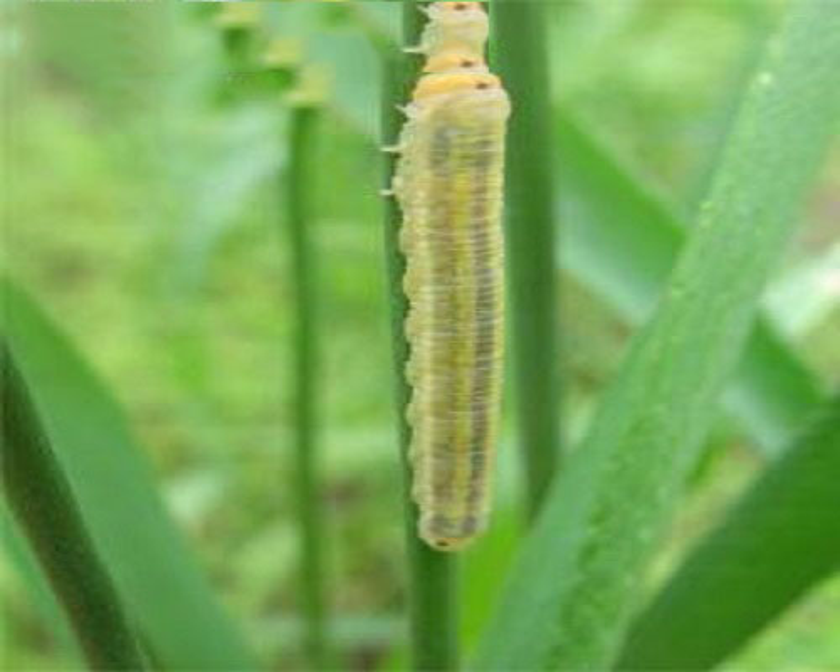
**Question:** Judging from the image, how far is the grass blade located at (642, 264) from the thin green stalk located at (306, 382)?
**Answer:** 0.9 in

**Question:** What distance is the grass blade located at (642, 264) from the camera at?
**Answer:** 6.8 in

